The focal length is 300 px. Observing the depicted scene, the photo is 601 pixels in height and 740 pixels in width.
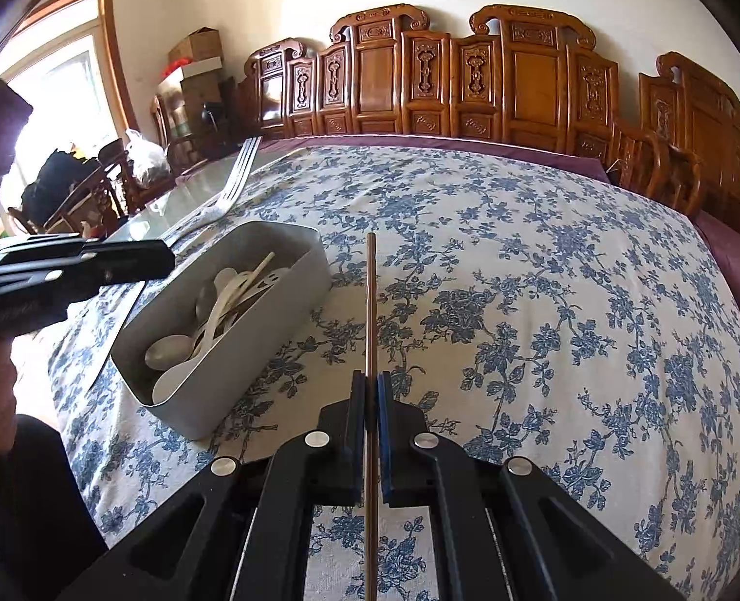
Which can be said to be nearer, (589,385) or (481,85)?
(589,385)

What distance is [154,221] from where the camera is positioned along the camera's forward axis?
57.7 cm

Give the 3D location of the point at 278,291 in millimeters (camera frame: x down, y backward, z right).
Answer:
(-7, -221, -70)

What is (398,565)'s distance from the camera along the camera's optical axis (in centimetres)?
11.6

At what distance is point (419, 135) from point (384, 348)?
1.213 m

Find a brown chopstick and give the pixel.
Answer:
(371, 296)

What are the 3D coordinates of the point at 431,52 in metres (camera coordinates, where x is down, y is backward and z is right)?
(-1.069, -0.943, 0.261)

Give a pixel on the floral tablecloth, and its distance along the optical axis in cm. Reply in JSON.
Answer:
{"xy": [543, 296], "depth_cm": 24.5}

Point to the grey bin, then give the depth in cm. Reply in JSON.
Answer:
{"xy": [256, 330], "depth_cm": 20.9}

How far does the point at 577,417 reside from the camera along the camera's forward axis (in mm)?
159

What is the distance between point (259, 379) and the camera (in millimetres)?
221

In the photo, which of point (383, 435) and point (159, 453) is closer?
point (383, 435)

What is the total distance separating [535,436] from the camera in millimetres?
158

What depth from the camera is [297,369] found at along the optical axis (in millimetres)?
226

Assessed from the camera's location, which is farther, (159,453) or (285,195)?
(285,195)

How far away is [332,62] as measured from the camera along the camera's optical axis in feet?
3.849

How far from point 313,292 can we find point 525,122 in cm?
116.1

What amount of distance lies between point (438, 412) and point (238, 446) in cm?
14.2

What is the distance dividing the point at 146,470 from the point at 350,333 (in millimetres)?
215

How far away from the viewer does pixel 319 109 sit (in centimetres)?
134.7
